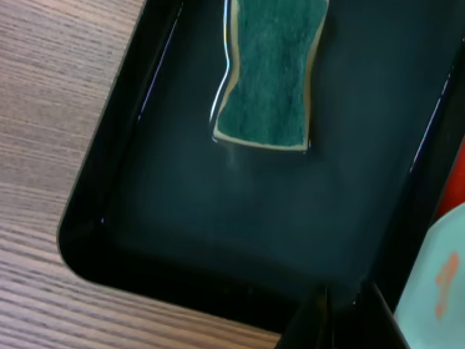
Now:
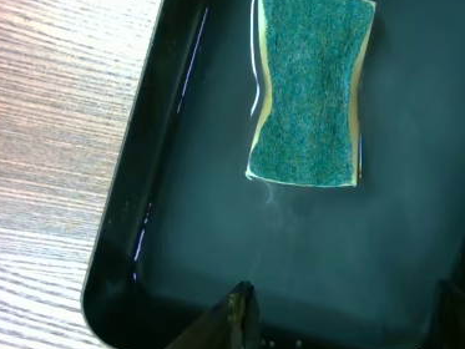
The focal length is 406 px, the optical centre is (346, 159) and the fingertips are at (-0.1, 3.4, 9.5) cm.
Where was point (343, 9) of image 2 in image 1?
[303, 1]
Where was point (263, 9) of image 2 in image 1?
out of view
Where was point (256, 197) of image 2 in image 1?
[219, 158]
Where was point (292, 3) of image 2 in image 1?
out of view
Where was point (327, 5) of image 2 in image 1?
out of view
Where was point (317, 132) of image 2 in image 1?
[276, 101]
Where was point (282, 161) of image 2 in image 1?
[245, 122]
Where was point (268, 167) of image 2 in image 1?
[233, 127]
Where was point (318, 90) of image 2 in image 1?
[279, 66]
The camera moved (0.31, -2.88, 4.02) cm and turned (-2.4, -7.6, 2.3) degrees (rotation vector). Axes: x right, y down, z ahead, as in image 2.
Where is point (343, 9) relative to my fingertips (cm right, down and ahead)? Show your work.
In image 1: (303, 1)
Lens distortion: small
Without the rotation = (303, 1) rotated by (2.4, 7.6, -2.3) degrees = (350, -17)
Shift in y = -17 − 9 = -26 px
Pixels from centre = -17 − 159 = -176 px
Depth = (focal length × move down − pixels from centre × move ahead) / shift = (406 × (-2.88) − (-176) × 4.02) / (-26) = (-1169.28 − (-707.52)) / (-26) = -461.76 / (-26) = 17.8 cm
Right of the camera = (x − centre x) × depth / focal length = (343 − 346) × 17.8 / 406 = -0.1 cm
Down from the camera = (y − centre y) × depth / focal length = (9 − 159) × 17.8 / 406 = -6.6 cm
From the fingertips = (right, down, depth) − fingertips = (-0.1, -6.6, 17.8) − (-0.1, 3.4, 9.5) = (0.0, -10.0, 8.3) cm
Between the fingers? no
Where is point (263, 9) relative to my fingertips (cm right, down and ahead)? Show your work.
In image 1: out of view, so can't triangulate
Estimated depth ≈ 17.8 cm
Right of the camera = (x − centre x) × depth / focal length = (263 − 346) × 17.8 / 406 = -3.6 cm
Down from the camera = (y − centre y) × depth / focal length = (9 − 159) × 17.8 / 406 = -6.6 cm
From the fingertips = (right, down, depth) − fingertips = (-3.6, -6.6, 17.8) − (-0.1, 3.4, 9.5) = (-3.5, -10.0, 8.3) cm
Between the fingers? no
